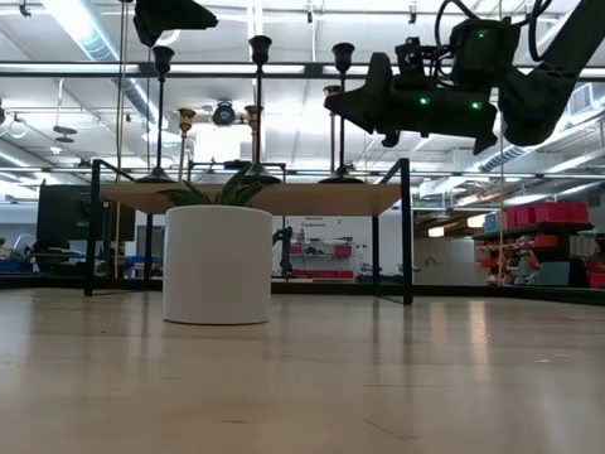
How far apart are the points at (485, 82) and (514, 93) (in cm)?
5.3
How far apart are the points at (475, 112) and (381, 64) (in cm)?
12.6
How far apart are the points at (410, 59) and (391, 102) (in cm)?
5.4
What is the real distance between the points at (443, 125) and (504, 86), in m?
0.07
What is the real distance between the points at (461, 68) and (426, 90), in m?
0.04
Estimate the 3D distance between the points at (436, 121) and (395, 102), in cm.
5.6
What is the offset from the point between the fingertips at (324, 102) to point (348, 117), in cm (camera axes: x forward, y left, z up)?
-1.3, -3.1, -2.5
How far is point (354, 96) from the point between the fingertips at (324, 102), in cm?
4.8
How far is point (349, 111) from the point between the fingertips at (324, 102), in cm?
5.1
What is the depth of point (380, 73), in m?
0.46
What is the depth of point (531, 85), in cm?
44.1
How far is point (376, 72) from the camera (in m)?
0.46
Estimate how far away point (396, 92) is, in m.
0.52
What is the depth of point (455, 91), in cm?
49.3
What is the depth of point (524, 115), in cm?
44.5
